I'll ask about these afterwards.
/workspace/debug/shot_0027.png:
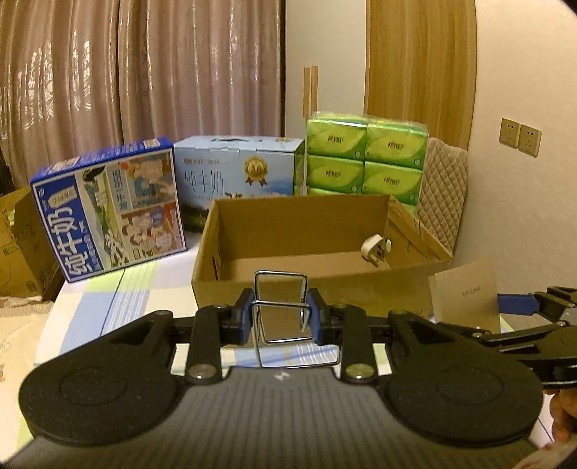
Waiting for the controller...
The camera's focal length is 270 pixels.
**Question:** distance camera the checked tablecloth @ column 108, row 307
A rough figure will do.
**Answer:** roughly 0.38 meters

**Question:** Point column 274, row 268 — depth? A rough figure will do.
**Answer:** roughly 0.49 meters

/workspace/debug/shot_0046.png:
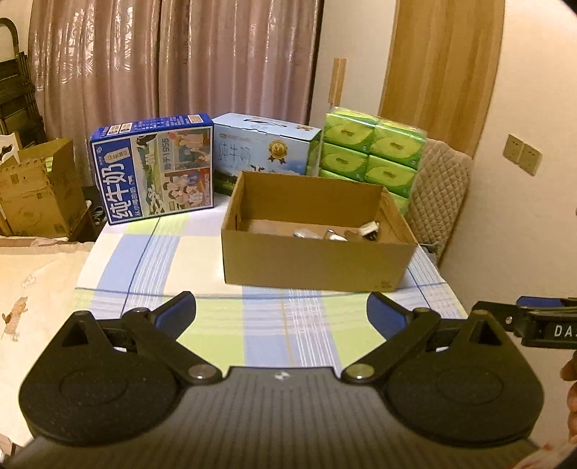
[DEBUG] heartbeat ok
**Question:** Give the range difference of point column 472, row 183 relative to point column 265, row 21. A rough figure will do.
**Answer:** roughly -0.22 meters

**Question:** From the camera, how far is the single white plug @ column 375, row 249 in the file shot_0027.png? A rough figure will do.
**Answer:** roughly 0.50 meters

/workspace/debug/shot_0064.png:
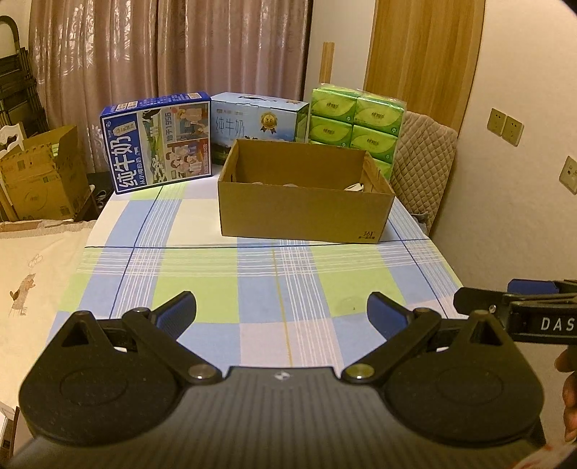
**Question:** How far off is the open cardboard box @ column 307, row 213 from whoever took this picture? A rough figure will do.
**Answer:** roughly 0.50 meters

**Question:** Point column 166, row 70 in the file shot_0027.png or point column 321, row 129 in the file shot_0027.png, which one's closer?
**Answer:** point column 321, row 129 in the file shot_0027.png

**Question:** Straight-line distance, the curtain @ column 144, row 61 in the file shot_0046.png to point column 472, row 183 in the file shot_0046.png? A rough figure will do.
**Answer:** roughly 1.73 meters

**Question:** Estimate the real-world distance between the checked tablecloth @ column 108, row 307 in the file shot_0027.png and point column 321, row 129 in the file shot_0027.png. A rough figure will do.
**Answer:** roughly 0.54 meters

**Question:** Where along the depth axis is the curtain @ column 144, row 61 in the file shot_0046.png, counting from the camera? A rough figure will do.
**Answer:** roughly 1.14 meters

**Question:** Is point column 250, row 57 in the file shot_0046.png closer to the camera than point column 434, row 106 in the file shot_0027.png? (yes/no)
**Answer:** no

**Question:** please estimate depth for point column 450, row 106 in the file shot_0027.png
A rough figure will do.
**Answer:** roughly 0.71 meters

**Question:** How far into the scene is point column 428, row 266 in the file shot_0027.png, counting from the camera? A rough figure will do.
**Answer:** roughly 0.30 meters

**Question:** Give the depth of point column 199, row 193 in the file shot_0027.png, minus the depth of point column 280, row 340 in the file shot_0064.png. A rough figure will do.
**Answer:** 0.17 meters

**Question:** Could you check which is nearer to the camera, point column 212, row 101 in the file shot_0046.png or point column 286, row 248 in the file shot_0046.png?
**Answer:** point column 286, row 248 in the file shot_0046.png

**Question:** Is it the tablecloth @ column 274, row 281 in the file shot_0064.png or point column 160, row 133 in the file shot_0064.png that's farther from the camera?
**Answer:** point column 160, row 133 in the file shot_0064.png

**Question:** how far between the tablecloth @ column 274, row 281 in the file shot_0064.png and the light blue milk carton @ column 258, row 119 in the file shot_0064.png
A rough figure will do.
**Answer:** roughly 0.42 meters

